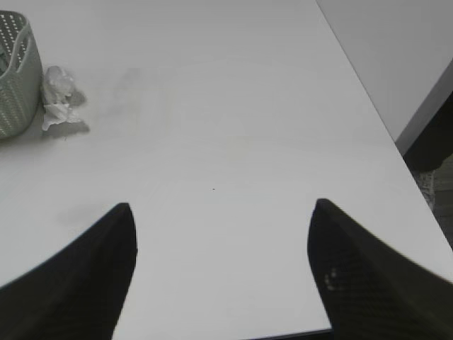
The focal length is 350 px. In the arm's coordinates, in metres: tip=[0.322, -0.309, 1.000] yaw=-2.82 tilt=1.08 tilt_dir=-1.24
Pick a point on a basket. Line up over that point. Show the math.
Basket: pixel (13, 85)
Where the gripper would land: below the image
Offset right in the image: about -0.219 m
Offset up in the image: about 0.233 m
Image right, in the arm's axes = (cos(yaw), sin(yaw)) = (cos(-2.82), sin(-2.82)) = (-0.949, -0.316)
Image up, in the arm's axes = (-sin(yaw), cos(yaw)) = (0.316, -0.949)
Move = offset right * image right + offset up * image up = -0.219 * (-0.949, -0.316) + 0.233 * (0.316, -0.949) = (0.281, -0.152) m
New position = tip + move = (0.322, -0.309) + (0.281, -0.152) = (0.603, -0.461) m
Length of the move = sqrt(0.281^2 + (-0.152)^2) = 0.319 m
Lined up to begin with (within 0.02 m)? 0.319 >= 0.02, so no
